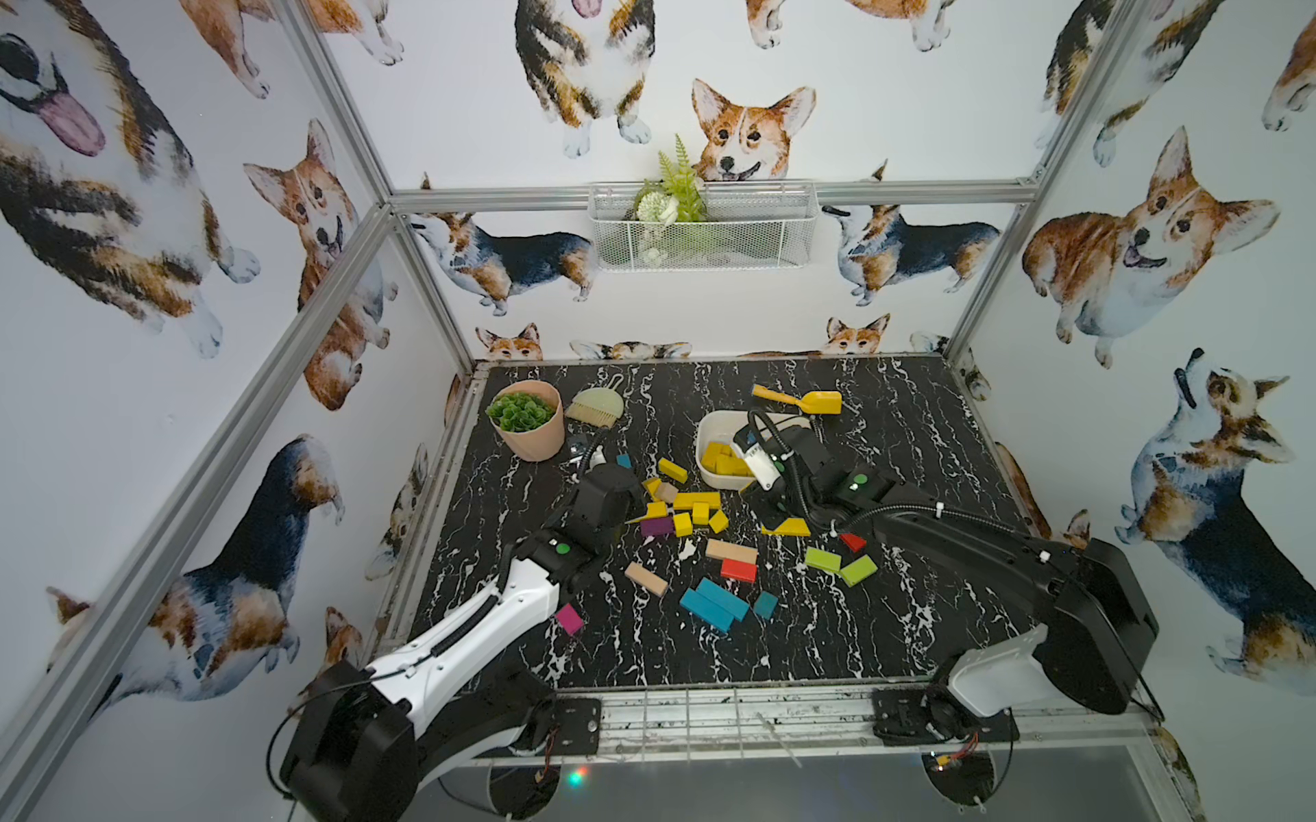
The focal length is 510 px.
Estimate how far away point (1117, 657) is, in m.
0.428
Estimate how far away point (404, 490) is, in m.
1.005
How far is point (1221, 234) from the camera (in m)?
0.655
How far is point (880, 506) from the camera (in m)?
0.569
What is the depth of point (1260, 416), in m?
0.614
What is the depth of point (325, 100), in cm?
79.2
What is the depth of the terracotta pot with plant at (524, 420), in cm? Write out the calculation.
Edges: (524, 380), (524, 459)
True span ~ 16.1 cm
Span in pixels = 459 - 380 = 79 px
Depth = focal length * true span / span in pixels = 510 * 16.1 / 79 = 103.9 cm
